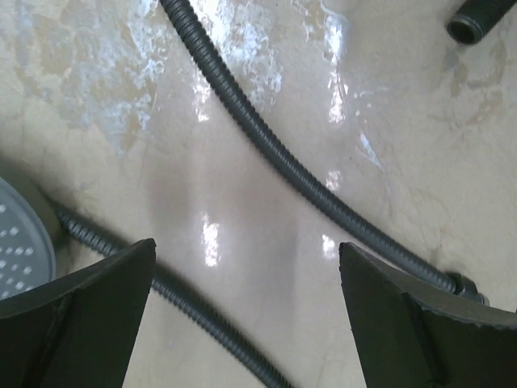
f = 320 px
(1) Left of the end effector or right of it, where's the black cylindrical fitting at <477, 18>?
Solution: right
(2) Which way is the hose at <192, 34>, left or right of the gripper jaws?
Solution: left
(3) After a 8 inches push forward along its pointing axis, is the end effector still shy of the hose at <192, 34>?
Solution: no
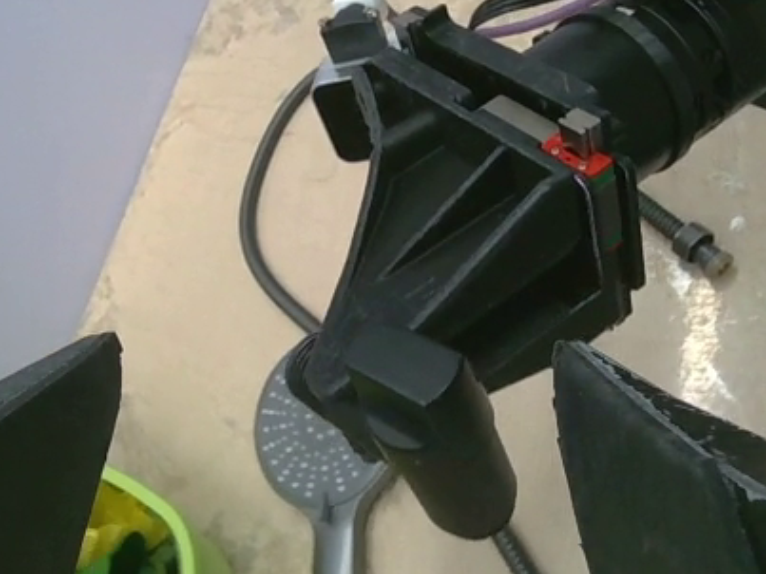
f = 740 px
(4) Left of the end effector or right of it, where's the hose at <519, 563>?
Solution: right
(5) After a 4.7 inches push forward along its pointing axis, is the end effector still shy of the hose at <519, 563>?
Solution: no
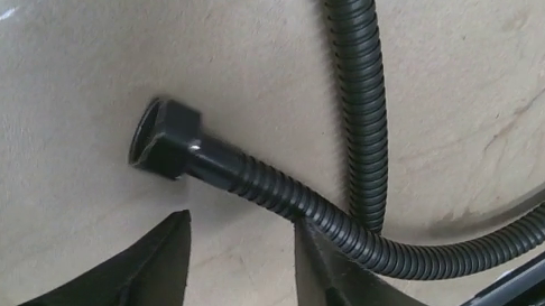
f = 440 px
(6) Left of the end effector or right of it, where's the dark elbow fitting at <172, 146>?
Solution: left
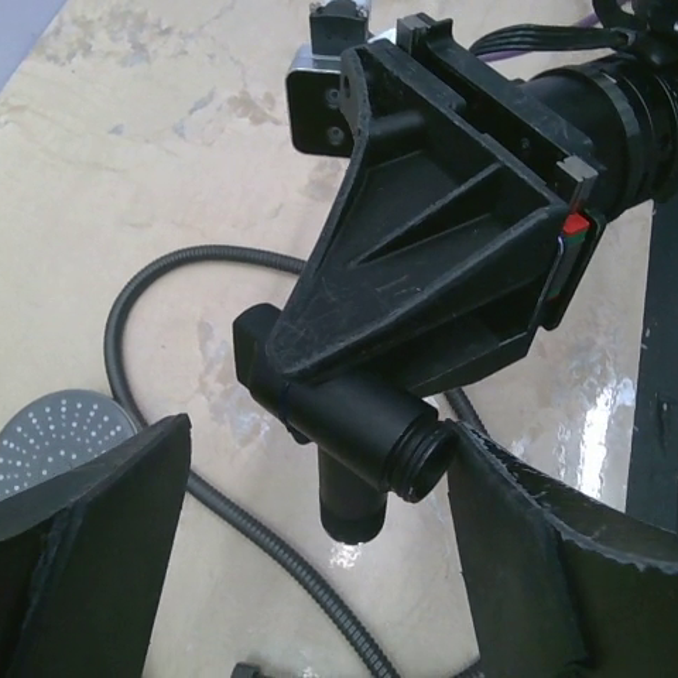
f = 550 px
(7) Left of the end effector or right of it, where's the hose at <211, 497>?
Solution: left
